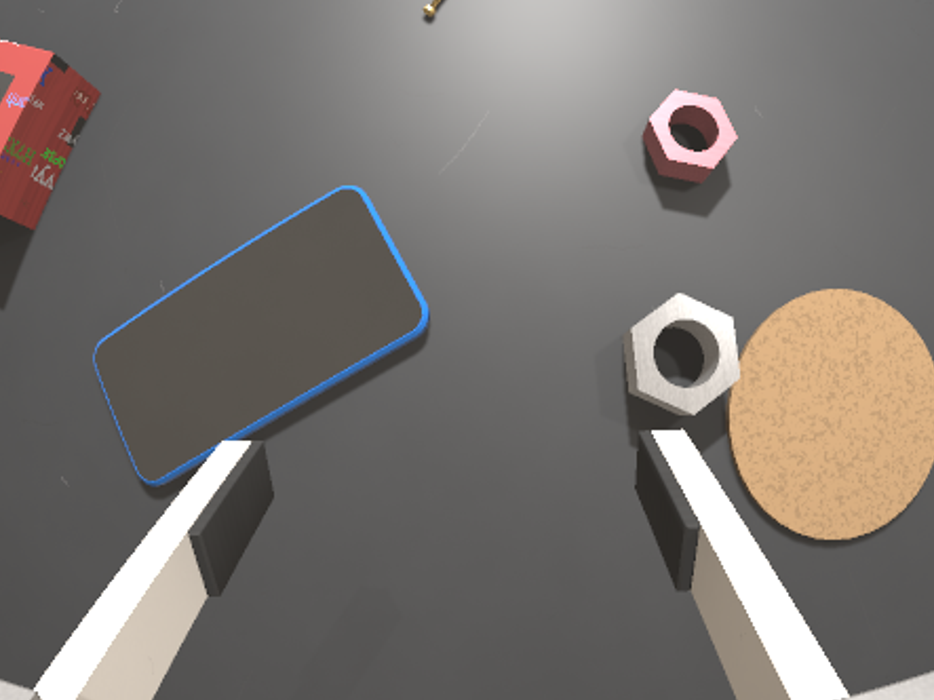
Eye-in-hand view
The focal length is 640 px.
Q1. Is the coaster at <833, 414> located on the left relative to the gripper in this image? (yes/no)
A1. No.

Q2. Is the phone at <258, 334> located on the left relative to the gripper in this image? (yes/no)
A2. Yes.

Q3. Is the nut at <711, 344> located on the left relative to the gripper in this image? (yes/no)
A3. No.

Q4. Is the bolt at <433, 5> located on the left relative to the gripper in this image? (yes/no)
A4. Yes.

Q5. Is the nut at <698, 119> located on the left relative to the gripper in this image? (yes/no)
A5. No.

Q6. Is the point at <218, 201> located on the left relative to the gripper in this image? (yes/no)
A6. Yes.

